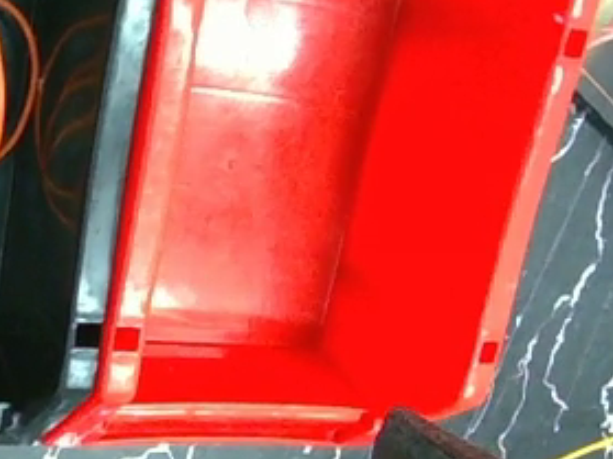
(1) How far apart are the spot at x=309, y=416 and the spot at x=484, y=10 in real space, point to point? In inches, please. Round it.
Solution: Somewhere around 5 inches.
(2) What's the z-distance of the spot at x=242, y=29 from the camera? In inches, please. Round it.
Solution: I'd estimate 12 inches.
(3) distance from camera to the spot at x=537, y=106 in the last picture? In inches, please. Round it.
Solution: Maybe 11 inches.
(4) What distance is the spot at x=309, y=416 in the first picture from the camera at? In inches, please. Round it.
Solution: It's 12 inches away.
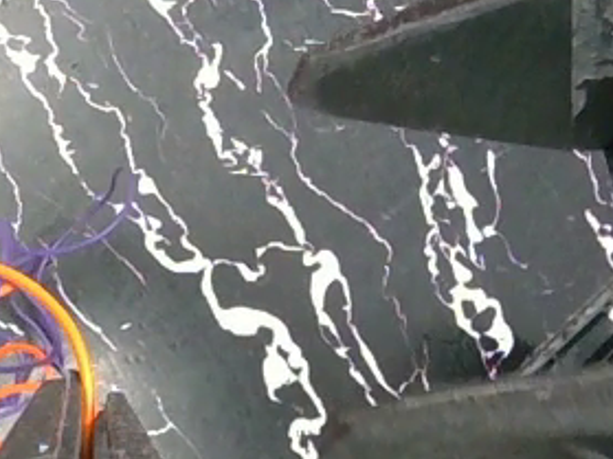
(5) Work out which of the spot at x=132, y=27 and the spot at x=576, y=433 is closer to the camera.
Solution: The spot at x=576, y=433 is closest.
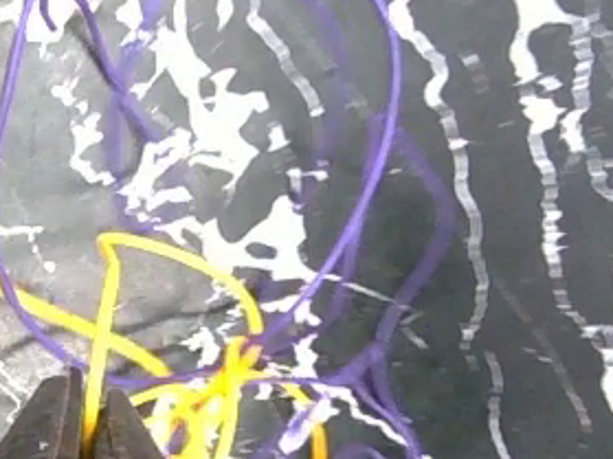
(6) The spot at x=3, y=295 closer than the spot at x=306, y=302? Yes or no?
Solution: Yes
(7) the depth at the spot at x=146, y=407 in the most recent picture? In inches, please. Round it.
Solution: Maybe 9 inches.
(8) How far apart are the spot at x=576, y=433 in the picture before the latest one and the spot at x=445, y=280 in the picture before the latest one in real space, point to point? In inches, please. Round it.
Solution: That's roughly 13 inches.
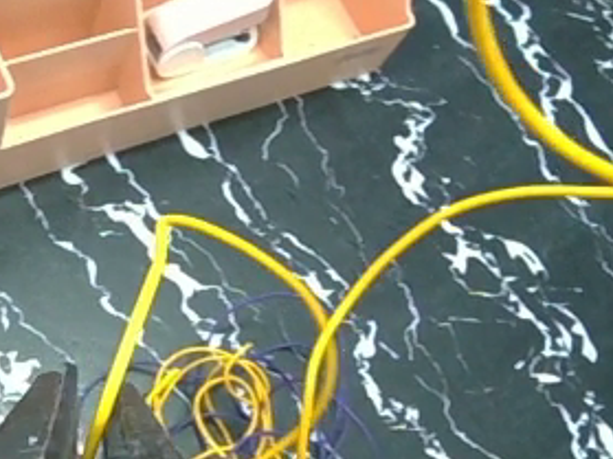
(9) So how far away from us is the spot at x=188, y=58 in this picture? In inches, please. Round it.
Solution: The spot at x=188, y=58 sits about 19 inches away.
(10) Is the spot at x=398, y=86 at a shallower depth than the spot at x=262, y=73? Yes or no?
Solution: No
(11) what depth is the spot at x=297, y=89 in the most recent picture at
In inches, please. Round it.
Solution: It's about 21 inches away.
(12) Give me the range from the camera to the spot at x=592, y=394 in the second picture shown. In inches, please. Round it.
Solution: The camera is 6 inches from the spot at x=592, y=394 in the second picture shown.
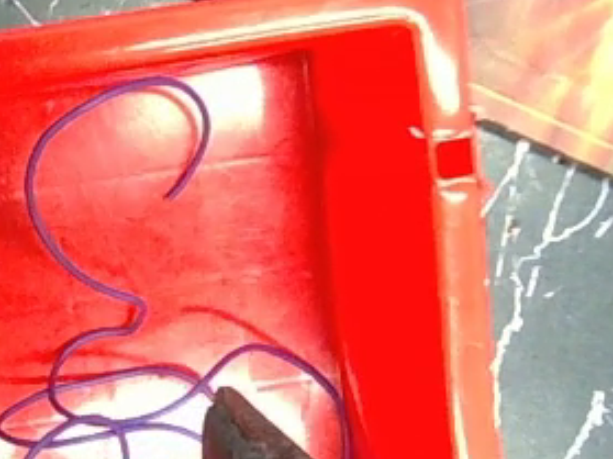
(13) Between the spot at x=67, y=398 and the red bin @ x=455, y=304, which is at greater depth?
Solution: The spot at x=67, y=398.
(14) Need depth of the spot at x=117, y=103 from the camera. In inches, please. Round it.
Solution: Maybe 10 inches.
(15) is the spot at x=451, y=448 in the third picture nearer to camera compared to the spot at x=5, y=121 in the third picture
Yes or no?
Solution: No
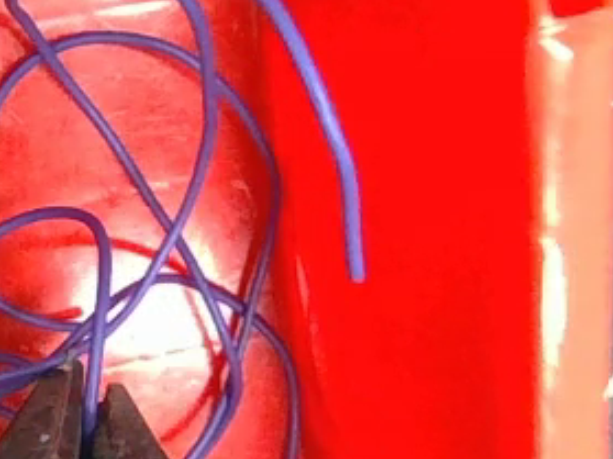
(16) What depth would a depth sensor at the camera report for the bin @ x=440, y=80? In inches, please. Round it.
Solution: It's roughly 4 inches from the lens.
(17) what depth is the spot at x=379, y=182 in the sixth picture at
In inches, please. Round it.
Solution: Somewhere near 5 inches.
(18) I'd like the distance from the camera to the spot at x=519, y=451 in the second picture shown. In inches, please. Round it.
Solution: That's 6 inches.
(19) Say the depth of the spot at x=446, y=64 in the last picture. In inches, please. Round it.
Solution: 4 inches.
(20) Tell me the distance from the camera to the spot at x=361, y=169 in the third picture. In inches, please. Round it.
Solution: 10 inches.
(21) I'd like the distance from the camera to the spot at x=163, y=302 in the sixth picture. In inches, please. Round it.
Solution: It's about 7 inches away.
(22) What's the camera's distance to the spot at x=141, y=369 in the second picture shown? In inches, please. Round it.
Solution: Around 15 inches.
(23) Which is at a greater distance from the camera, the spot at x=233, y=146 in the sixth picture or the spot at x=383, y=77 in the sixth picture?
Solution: The farther one is the spot at x=233, y=146 in the sixth picture.
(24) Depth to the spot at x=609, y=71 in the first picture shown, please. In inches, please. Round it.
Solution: I'd estimate 15 inches.
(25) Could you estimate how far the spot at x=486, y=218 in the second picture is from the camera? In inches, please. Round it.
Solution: It's roughly 19 inches from the lens.
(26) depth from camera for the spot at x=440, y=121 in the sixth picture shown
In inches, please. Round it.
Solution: Its depth is about 4 inches.
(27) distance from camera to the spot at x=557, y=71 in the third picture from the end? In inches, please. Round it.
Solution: That's 25 inches.
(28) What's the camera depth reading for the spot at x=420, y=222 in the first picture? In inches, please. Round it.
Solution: I'd say 12 inches.
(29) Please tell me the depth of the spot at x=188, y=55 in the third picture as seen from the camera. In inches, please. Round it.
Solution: About 9 inches from the camera.
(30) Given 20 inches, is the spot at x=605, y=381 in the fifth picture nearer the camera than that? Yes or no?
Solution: Yes
